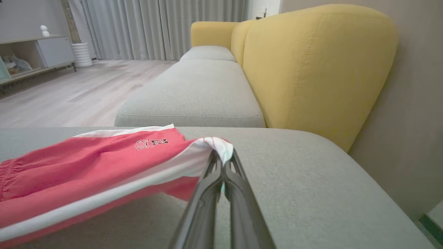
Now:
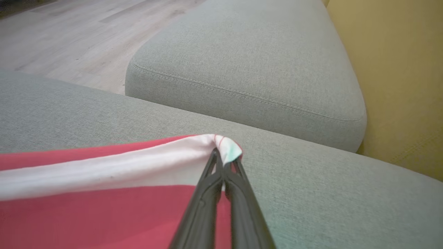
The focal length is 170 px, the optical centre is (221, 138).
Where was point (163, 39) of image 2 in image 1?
[137, 98]
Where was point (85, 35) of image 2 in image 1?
[57, 113]
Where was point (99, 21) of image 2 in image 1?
[68, 101]
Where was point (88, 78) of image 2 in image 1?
hidden
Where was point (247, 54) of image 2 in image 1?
[189, 97]
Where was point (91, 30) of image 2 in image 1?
[62, 109]
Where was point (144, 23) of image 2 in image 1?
[110, 97]
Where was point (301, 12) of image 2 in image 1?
[222, 72]
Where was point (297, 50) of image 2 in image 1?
[218, 91]
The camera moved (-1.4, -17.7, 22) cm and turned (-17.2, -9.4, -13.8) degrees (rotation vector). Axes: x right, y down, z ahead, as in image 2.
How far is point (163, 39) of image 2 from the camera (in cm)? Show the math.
Same point in image 1: (137, 98)
Lens distortion: small
Without the rotation = (137, 98) rotated by (17.2, 9.4, 13.8) degrees = (179, 25)
Disparity in x = 179 - 163 = 16 px
Pixels from centre = 179 - 221 = -42 px
Depth = (focal length * move right - pixels from centre * move ahead) / disparity = (170 * (-1.4) - (-42) * 22) / 16 = (-238 - (-924)) / 16 = 686 / 16 = 42.9 cm
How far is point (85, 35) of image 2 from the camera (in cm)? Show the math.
Same point in image 1: (57, 113)
Lens distortion: too large to triangulate
Estimated depth ≈ 123.4 cm
